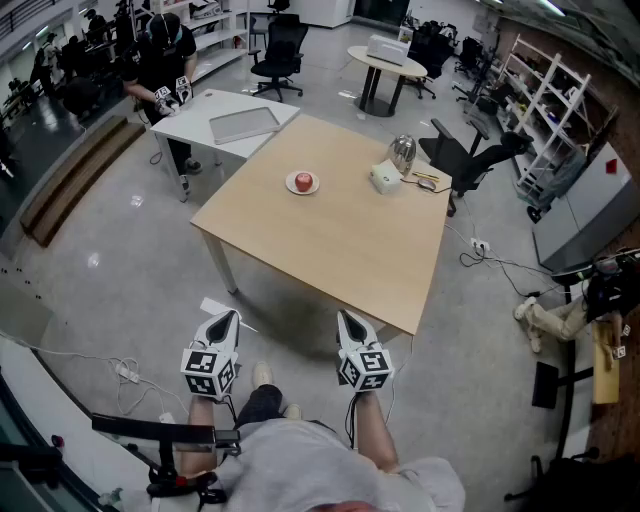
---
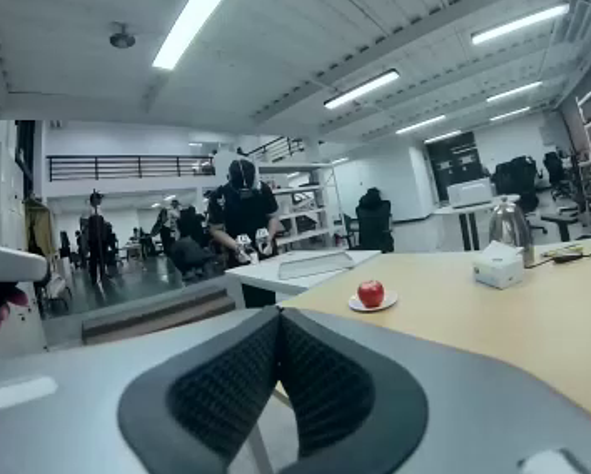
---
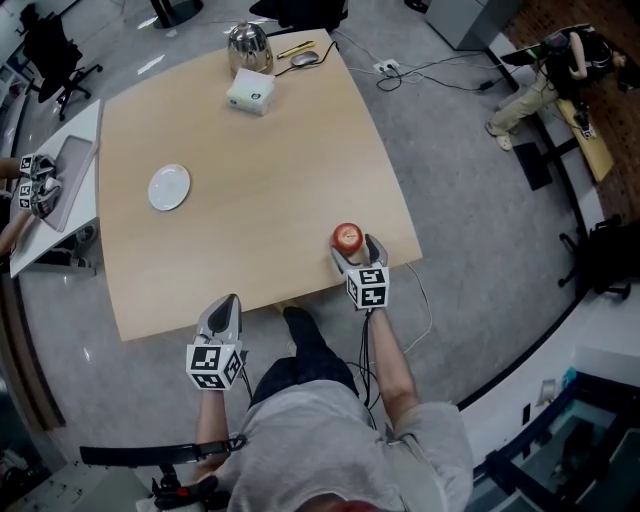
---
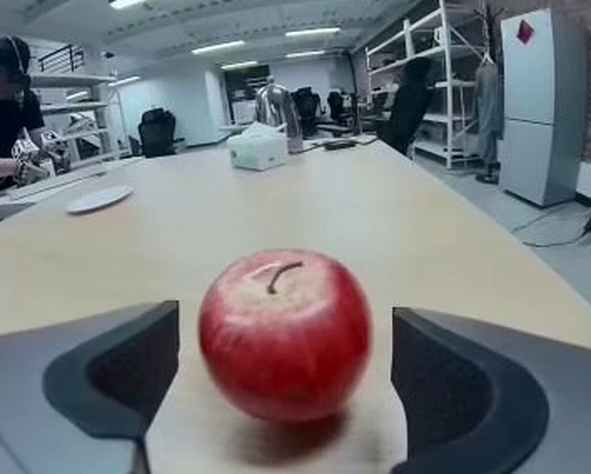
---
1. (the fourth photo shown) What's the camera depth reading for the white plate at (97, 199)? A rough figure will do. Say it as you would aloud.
Forty-eight centimetres.
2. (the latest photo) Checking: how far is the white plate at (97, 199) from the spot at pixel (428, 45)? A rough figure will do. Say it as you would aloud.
Four hundred twenty-eight centimetres.
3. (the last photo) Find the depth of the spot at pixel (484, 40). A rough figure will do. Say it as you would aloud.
One hundred ninety-nine centimetres.
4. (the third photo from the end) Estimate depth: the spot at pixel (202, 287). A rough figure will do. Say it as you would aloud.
Three hundred thirty-one centimetres.
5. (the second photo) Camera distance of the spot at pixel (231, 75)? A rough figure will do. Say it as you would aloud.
Two hundred sixty-eight centimetres.
